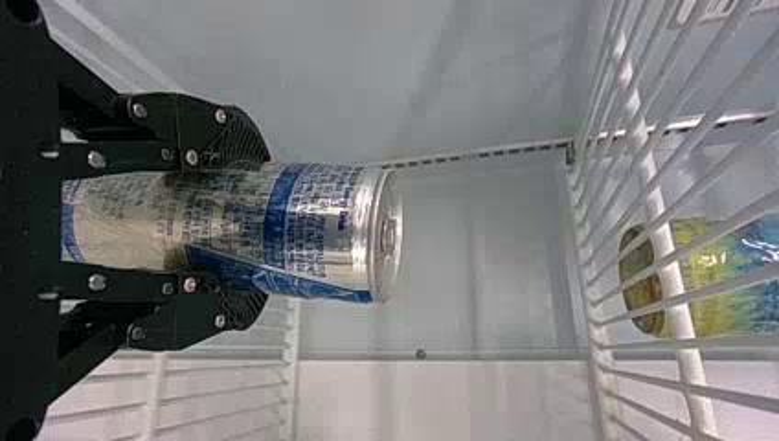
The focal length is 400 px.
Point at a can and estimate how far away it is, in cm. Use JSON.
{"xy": [291, 226], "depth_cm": 13.5}
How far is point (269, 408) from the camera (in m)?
0.369
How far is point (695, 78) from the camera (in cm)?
13.4
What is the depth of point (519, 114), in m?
0.326
